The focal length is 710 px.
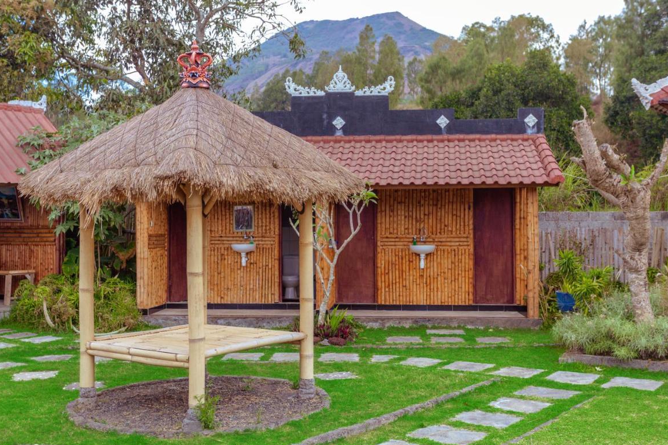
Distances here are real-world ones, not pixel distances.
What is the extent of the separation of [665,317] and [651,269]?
3662mm

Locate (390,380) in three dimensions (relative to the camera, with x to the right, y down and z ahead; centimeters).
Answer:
(59, 168, 758)

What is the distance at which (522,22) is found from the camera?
44.0 meters

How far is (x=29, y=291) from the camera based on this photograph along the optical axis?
38.7 feet

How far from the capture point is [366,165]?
11.8 metres

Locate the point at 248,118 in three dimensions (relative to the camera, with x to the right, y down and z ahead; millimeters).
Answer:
(-791, -957, 6542)

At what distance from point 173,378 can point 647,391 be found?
4.91 m

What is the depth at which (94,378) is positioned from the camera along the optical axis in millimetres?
6815

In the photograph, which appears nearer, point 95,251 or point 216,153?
point 216,153

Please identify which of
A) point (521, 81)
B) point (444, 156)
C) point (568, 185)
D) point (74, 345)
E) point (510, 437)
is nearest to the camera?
point (510, 437)

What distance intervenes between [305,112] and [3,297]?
21.6 ft

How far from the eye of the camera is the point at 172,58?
68.7ft

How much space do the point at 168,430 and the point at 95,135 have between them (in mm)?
8067

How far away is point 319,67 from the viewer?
169 feet

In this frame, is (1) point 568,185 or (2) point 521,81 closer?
(1) point 568,185

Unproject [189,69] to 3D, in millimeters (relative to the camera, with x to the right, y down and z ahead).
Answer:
(-1311, -1387, 6442)

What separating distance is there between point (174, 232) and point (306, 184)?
7035 millimetres

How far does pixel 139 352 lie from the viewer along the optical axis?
6.13m

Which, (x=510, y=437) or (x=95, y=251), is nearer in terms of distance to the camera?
(x=510, y=437)

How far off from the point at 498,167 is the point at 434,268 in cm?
209

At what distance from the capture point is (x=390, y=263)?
1236cm

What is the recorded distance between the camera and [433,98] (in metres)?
35.9

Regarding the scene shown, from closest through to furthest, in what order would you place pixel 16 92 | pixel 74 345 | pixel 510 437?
pixel 510 437
pixel 74 345
pixel 16 92
